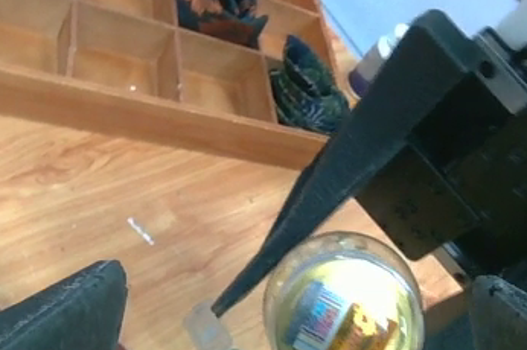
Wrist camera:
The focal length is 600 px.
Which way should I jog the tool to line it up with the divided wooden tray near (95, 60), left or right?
Left.
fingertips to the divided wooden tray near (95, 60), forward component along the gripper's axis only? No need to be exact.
Around 33 centimetres.
